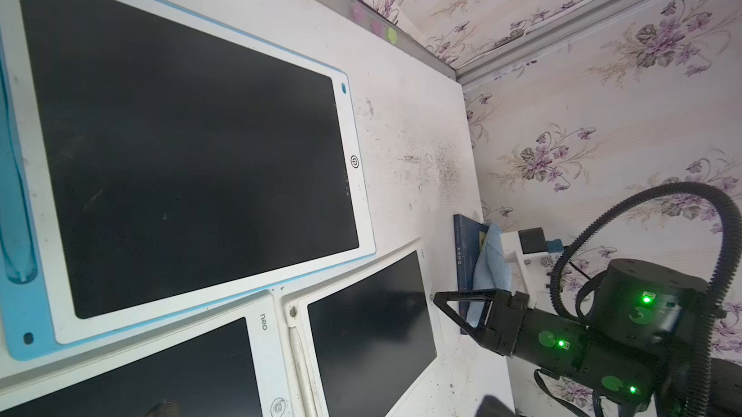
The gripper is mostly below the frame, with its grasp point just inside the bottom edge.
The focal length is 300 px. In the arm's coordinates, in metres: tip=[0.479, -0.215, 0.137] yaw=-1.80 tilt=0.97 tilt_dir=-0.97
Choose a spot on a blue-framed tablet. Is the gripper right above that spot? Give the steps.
Blue-framed tablet: pixel (168, 168)
Where the gripper would land: (179, 358)
Gap right in the image ≈ -0.016 m
Gap up in the image ≈ 0.110 m
Image right, in the arm's axes = (cos(yaw), sin(yaw)) = (cos(-1.80), sin(-1.80)) = (-0.227, -0.974)
Image up, in the arm's axes = (-sin(yaw), cos(yaw)) = (0.974, -0.227)
Move = gap right × image right + gap up × image up = -0.016 × (-0.227, -0.974) + 0.110 × (0.974, -0.227) = (0.111, -0.009) m
New position = tip + move = (0.479, -0.215) + (0.111, -0.009) = (0.590, -0.224) m
Distance to move = √(0.111² + (-0.009)²) = 0.111 m
Lined up (within 0.02 m)? 0.111 ≥ 0.02, so no
